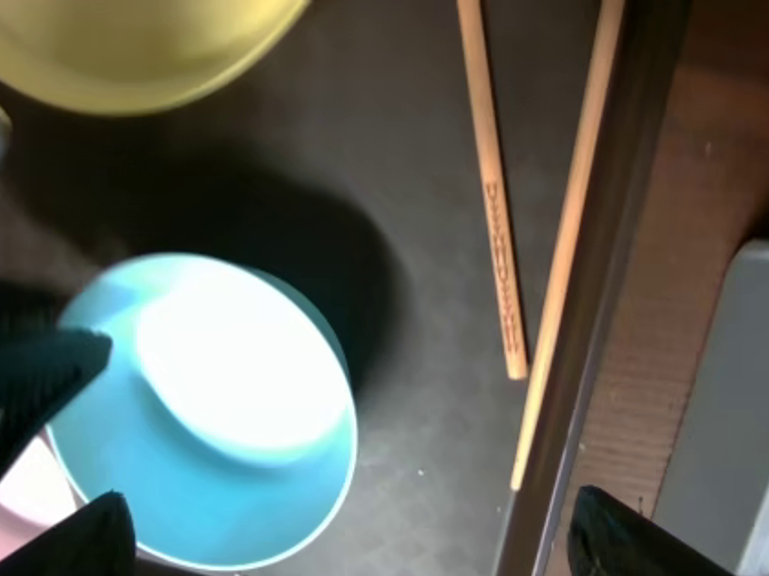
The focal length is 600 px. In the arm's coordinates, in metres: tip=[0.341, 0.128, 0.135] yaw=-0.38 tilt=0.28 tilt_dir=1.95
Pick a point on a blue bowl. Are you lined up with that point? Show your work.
Blue bowl: pixel (229, 514)
Going straight down, the gripper lands at: (413, 335)
Error right in the picture ≈ -0.066 m
Error up in the picture ≈ -0.068 m
Picture right, in the arm's axes = (cos(yaw), sin(yaw)) = (cos(-0.38), sin(-0.38)) = (0.929, -0.371)
Picture up, in the arm's axes = (-sin(yaw), cos(yaw)) = (0.371, 0.929)
Move = error right × picture right + error up × picture up = -0.066 × (0.929, -0.371) + (-0.068) × (0.371, 0.929) = (-0.087, -0.039) m
Goal = tip + move = (0.341, 0.128) + (-0.087, -0.039) = (0.254, 0.089) m
Length of the move = √((-0.087)² + (-0.039)²) = 0.095 m
Lined up (within 0.02 m)? 0.095 ≥ 0.02, so no
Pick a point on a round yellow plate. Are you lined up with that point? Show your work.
Round yellow plate: pixel (99, 55)
Going straight down, the gripper lands at: (413, 335)
Error right in the picture ≈ -0.122 m
Error up in the picture ≈ 0.106 m
Picture right, in the arm's axes = (cos(yaw), sin(yaw)) = (cos(-0.38), sin(-0.38)) = (0.929, -0.371)
Picture up, in the arm's axes = (-sin(yaw), cos(yaw)) = (0.371, 0.929)
Move = error right × picture right + error up × picture up = -0.122 × (0.929, -0.371) + 0.106 × (0.371, 0.929) = (-0.074, 0.144) m
Goal = tip + move = (0.341, 0.128) + (-0.074, 0.144) = (0.267, 0.272) m
Length of the move = √((-0.074)² + 0.144²) = 0.162 m
Lined up (within 0.02 m)? 0.162 ≥ 0.02, so no
